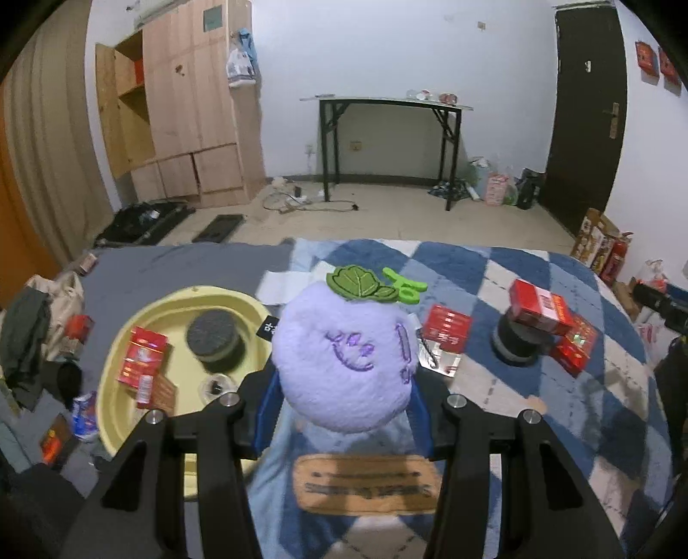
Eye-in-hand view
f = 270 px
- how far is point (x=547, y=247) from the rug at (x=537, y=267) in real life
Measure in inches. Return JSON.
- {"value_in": 54.5}
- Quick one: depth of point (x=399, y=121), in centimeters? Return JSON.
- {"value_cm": 168.5}
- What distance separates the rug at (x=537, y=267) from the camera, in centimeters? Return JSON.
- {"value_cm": 39.6}
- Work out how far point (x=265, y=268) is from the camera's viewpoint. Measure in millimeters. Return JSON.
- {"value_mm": 432}
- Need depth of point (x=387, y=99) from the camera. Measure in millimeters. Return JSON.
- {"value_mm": 1201}
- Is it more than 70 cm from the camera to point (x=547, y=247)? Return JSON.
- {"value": true}
